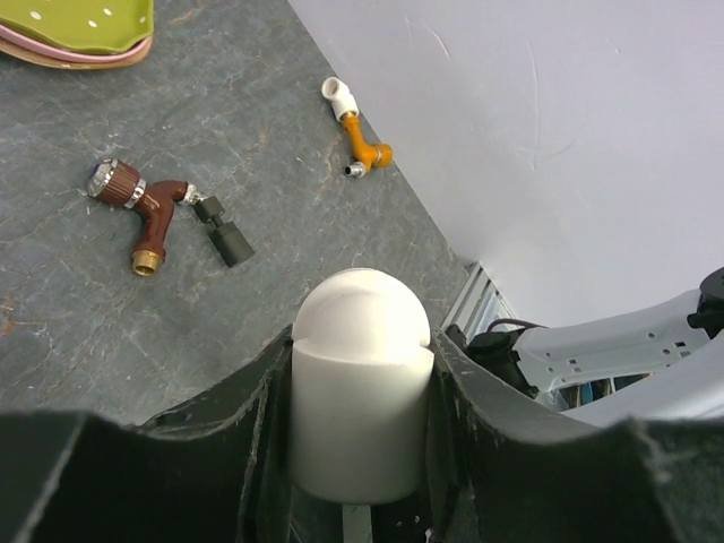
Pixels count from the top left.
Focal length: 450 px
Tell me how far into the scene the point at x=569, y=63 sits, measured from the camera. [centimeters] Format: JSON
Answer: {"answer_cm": 66.1}
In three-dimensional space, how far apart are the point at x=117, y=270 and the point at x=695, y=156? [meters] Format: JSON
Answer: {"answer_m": 0.767}
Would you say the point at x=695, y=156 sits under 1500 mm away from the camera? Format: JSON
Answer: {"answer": true}
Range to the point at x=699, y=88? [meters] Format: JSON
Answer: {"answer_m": 0.608}
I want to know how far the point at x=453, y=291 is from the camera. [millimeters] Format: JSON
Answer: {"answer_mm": 767}
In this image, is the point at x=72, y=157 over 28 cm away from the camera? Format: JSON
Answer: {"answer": true}
